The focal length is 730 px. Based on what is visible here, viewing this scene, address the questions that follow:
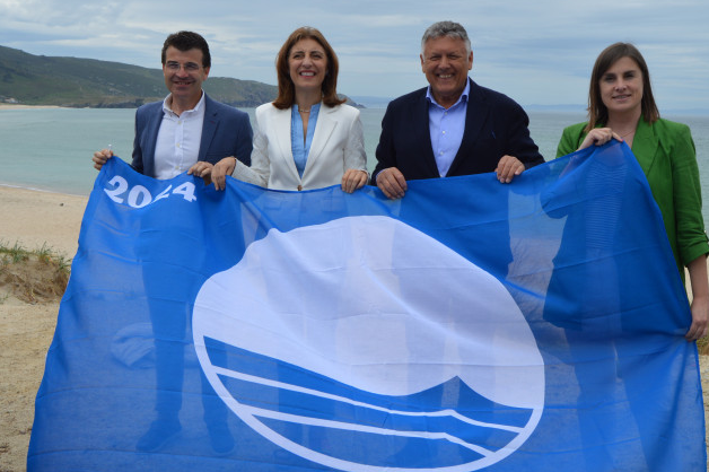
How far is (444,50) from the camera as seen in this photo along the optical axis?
364 cm

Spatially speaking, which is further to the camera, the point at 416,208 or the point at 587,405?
the point at 416,208

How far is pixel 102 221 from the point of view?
149 inches

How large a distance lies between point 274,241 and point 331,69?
42.4 inches

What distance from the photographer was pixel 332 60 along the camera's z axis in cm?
407

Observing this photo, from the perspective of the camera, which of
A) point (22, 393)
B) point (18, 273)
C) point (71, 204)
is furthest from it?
point (71, 204)

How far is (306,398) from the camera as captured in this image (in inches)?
124

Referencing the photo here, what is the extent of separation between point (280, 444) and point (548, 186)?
5.62 ft

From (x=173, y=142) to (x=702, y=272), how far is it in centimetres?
287

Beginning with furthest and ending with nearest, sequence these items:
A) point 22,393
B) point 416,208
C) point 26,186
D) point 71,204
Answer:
point 26,186 → point 71,204 → point 22,393 → point 416,208

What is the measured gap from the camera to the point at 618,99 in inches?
132

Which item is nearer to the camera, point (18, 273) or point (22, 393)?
point (22, 393)

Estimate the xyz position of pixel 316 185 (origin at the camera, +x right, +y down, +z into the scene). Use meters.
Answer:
(-0.21, -0.28, 3.99)

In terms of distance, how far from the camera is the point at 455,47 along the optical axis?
363 cm

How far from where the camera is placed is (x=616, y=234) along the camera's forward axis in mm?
3270

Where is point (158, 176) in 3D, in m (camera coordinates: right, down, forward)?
(-1.13, -0.34, 4.23)

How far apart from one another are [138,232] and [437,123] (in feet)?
5.40

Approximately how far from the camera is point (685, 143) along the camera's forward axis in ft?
10.8

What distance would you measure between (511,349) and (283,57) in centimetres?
200

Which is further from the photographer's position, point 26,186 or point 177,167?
point 26,186

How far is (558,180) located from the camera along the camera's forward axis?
11.3 feet

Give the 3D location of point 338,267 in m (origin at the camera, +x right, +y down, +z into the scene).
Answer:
(-0.08, 0.15, 3.56)

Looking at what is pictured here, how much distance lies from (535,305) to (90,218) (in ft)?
7.46
